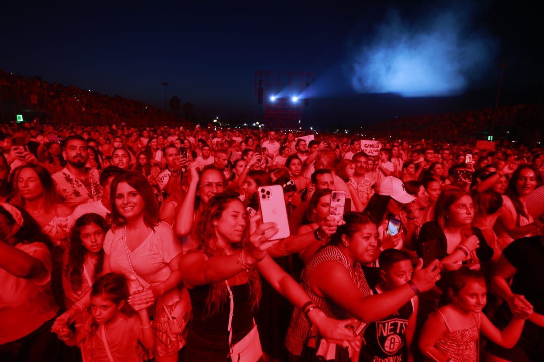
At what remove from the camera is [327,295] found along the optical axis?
6.68 ft

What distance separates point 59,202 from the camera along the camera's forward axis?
3730mm

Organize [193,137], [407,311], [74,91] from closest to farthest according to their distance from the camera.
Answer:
1. [407,311]
2. [193,137]
3. [74,91]

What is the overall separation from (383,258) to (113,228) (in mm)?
2390

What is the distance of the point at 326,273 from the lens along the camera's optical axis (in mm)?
2020

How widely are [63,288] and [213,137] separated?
43.1 ft

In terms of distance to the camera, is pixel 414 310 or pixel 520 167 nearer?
pixel 414 310

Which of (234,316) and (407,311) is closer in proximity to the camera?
(234,316)

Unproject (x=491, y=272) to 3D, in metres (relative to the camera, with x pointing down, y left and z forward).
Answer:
(0.87, -2.10, 2.92)

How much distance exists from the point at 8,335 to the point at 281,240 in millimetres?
2300

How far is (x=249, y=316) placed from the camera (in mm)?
2088

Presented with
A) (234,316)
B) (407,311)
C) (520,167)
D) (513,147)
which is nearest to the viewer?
(234,316)

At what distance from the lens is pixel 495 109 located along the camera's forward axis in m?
24.3

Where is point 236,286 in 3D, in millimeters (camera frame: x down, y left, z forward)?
(692, 231, 2002)

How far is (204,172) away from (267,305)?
1.65 meters

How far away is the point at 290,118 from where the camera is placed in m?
38.3

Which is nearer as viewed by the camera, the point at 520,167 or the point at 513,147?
the point at 520,167

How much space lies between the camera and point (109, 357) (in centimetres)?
245

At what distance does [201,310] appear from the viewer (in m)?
2.00

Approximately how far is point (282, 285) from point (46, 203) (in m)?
2.90

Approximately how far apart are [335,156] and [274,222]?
3477mm

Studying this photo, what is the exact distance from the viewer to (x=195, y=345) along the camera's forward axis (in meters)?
2.04

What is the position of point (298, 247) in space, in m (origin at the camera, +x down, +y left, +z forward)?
(0.62, -0.25, 2.84)
